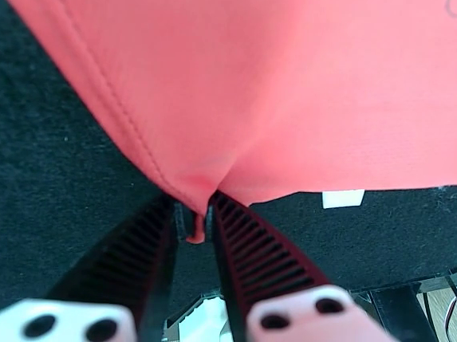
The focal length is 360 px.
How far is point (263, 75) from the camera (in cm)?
10.7
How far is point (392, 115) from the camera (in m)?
0.130
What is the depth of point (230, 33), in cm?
9.8
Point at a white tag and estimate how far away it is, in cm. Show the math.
Location: (342, 198)
Endpoints: (322, 200), (362, 197)
Span in the image = √((362 − 322)² + (200 − 197)²) = 40 px
Actual span ≈ 2.0 cm
Distance from the camera = focal length × actual span ÷ span in the image = 360 × 2.0 ÷ 40 = 18.0 cm
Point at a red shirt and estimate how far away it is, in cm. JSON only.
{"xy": [285, 79], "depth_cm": 11.1}
